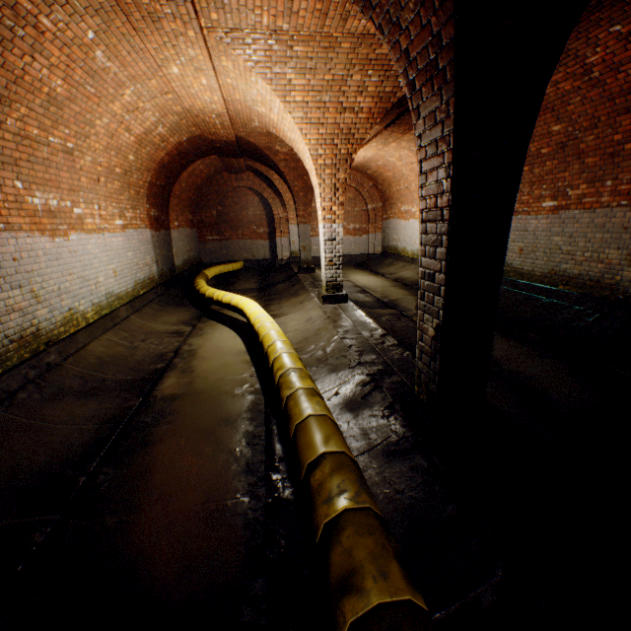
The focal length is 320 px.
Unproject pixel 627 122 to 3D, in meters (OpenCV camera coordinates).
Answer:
(5.10, -3.15, 5.15)

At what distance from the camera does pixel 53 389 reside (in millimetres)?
4125

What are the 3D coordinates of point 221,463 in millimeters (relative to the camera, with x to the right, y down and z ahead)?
(-958, 1509, 3209)

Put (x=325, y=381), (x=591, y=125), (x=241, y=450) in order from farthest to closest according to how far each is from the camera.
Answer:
(x=591, y=125)
(x=325, y=381)
(x=241, y=450)

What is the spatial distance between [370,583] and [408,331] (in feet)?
17.0

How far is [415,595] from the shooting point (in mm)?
1446

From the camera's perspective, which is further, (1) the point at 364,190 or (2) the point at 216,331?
(1) the point at 364,190

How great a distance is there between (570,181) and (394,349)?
17.9 feet

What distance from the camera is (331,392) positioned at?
396cm

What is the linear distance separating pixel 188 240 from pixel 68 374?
10.4 metres

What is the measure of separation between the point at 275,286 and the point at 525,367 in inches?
329

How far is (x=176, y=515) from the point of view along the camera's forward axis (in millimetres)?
2654

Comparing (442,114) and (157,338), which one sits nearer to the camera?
(442,114)

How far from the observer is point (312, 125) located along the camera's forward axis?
19.3 ft

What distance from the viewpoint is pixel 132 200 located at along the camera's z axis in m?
7.94

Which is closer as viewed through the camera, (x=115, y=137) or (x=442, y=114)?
(x=442, y=114)

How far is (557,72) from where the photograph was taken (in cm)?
534

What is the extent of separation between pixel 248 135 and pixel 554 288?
8817 millimetres

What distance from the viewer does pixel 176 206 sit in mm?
11945

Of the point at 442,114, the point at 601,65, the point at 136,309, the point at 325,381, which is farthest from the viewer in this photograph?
the point at 136,309

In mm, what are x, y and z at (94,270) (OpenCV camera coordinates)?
(-4256, -863, 6066)

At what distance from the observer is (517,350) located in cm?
560

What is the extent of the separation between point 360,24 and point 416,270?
9.27 m
